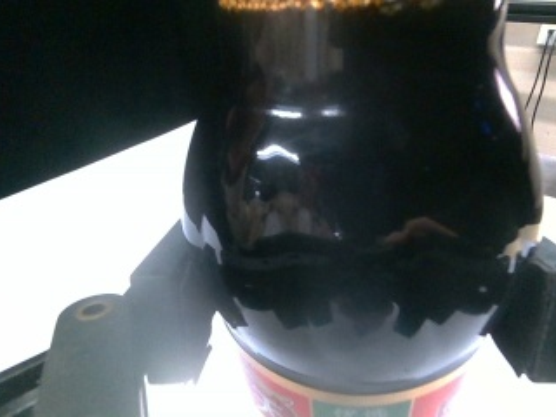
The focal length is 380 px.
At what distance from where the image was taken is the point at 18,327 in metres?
0.256

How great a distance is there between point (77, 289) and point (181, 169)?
0.177 meters

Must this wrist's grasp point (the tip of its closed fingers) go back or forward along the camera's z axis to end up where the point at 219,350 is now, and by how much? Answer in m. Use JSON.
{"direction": "forward", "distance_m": 0.113}

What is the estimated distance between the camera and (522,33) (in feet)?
3.456

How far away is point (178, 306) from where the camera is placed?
0.238ft

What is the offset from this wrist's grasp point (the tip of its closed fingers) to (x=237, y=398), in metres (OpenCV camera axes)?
(-0.038, 0.093, 0.087)

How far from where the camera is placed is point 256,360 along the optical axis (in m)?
0.076

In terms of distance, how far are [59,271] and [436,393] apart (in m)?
0.298

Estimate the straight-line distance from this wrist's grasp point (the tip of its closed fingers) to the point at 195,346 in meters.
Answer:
0.052

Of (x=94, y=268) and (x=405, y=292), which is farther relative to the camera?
(x=94, y=268)

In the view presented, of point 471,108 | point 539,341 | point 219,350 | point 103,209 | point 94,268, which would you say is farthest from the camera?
point 103,209

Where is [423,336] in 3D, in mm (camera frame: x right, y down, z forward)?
(25, 22, 63)

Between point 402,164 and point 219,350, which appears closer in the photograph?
point 402,164

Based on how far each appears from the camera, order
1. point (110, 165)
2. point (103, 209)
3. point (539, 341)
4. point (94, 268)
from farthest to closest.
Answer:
1. point (110, 165)
2. point (103, 209)
3. point (94, 268)
4. point (539, 341)

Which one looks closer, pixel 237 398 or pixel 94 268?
pixel 237 398

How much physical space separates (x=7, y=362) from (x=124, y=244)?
0.110m

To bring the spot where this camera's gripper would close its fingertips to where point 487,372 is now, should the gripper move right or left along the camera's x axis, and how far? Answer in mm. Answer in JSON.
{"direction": "right", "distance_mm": 94}

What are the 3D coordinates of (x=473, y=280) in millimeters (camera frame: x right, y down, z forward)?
(32, 12, 59)

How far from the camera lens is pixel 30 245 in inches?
12.99

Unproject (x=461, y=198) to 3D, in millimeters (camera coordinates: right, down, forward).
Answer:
(27, -1, 53)

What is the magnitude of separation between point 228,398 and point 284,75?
18.9cm

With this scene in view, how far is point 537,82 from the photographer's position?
1.091 m

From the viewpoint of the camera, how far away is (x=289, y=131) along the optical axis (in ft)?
0.175

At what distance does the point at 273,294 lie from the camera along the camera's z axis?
0.207 feet

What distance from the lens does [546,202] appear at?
0.336m

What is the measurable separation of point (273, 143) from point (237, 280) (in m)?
0.026
